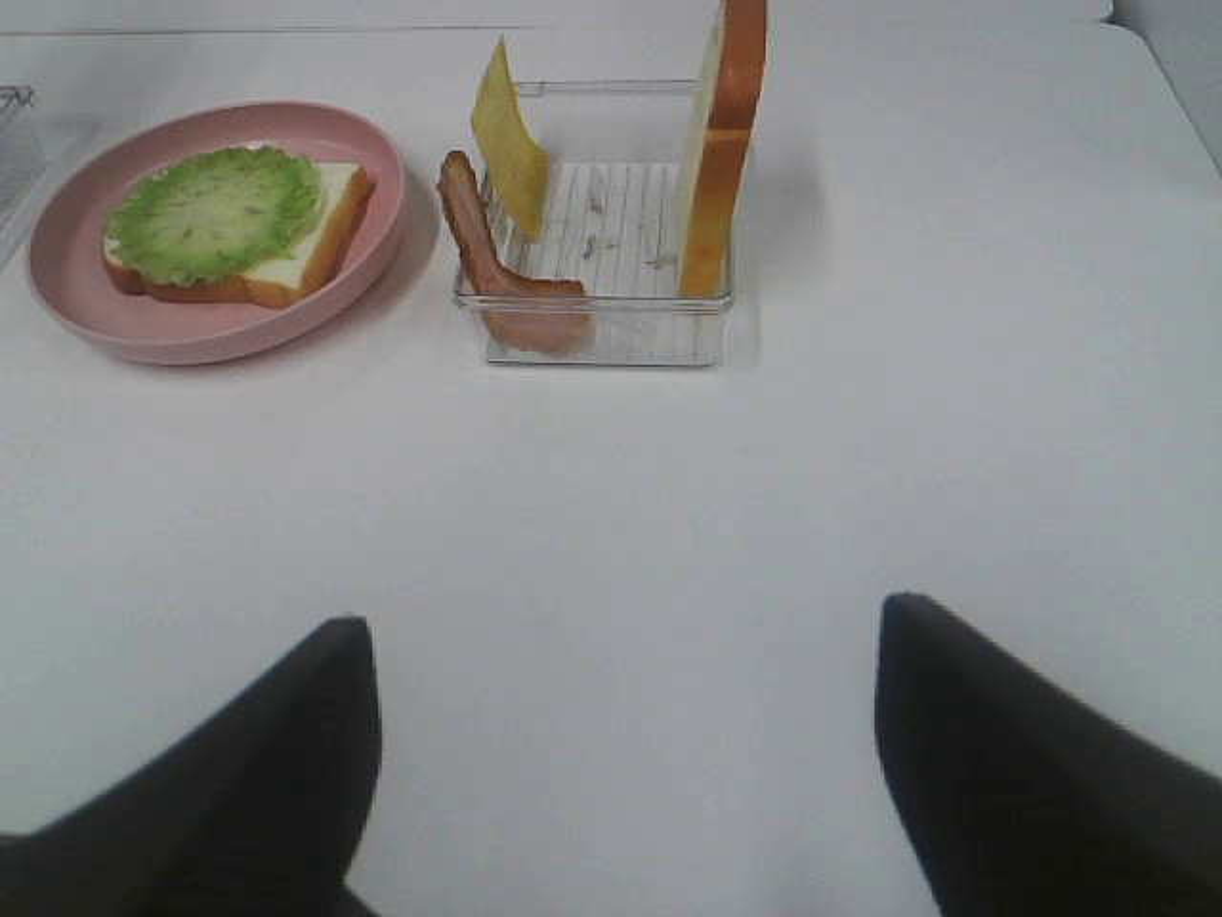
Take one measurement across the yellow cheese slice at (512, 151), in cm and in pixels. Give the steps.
Actual span: about 8.8 cm
Edge pixels: (484, 76), (541, 226)
Span in pixels = sqrt((541 - 484)^2 + (226 - 76)^2) = 160 px
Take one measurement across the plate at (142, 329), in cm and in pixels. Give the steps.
Actual span: about 19.9 cm
Edge pixels: (35, 291), (405, 177)
Span in pixels = sqrt((405 - 35)^2 + (291 - 177)^2) = 387 px
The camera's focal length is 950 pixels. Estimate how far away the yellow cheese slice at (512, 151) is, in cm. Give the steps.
Distance = focal length * actual span / span in pixels = 950 * 8.8 / 160 = 52.2 cm
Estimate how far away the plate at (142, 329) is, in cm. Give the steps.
Distance = focal length * actual span / span in pixels = 950 * 19.9 / 387 = 48.9 cm
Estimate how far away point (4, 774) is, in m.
0.36
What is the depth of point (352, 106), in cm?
64.1
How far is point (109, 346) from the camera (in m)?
0.47
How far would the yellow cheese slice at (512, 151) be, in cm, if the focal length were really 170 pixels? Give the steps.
Distance = focal length * actual span / span in pixels = 170 * 8.8 / 160 = 9.4 cm
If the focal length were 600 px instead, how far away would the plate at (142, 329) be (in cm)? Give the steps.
Distance = focal length * actual span / span in pixels = 600 * 19.9 / 387 = 30.9 cm
